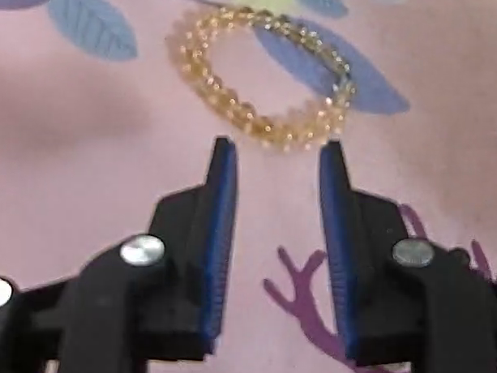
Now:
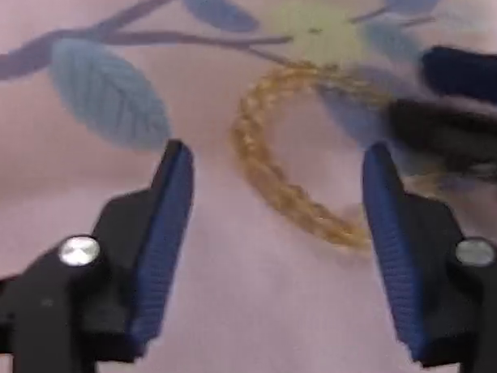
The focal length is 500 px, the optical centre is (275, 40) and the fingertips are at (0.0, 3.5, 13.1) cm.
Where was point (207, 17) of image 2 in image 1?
out of view
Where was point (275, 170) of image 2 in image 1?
[215, 79]
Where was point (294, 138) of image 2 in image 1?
[232, 61]
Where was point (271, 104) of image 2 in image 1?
[215, 36]
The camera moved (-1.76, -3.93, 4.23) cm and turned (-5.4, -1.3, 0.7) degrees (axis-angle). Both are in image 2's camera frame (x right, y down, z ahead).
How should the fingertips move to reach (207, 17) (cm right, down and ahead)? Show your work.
Same point in image 1: out of view, so can't triangulate
Depth ≈ 16.9 cm
Right of the camera = (x − centre x) × depth ÷ focal length = (207 − 275) × 16.9 ÷ 500 = -2.3 cm
Down from the camera = (y − centre y) × depth ÷ focal length = (17 − 40) × 16.9 ÷ 500 = -0.8 cm
Offset = (right, down, depth) − fingertips = (-2.3, -0.8, 16.9) − (0.0, 3.5, 13.1) = (-2.3, -4.3, 3.8) cm
Between the fingers? no
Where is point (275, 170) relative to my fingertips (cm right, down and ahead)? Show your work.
Same point in image 1: (215, 79)
Lens distortion: small
Corrected for the turn = (215, 79) rotated by (5.4, 1.3, -0.7) degrees = (227, 32)
Shift in y = 32 − 170 = -138 px
Pixels from centre = 32 − 40 = -8 px
Depth = (focal length × move down − pixels from centre × move ahead) ÷ shift = (500 × (-3.93) − (-8) × 4.23) ÷ (-138) = (-1965 − (-33.84)) ÷ (-138) = -1931.16 ÷ (-138) = 14.0 cm
Right of the camera = (x − centre x) × depth ÷ focal length = (275 − 275) × 14.0 ÷ 500 = 0.0 cm
Down from the camera = (y − centre y) × depth ÷ focal length = (170 − 40) × 14.0 ÷ 500 = 3.6 cm
Offset = (right, down, depth) − fingertips = (0.0, 3.6, 14.0) − (0.0, 3.5, 13.1) = (0.0, 0.1, 0.9) cm
Between the fingers? maybe
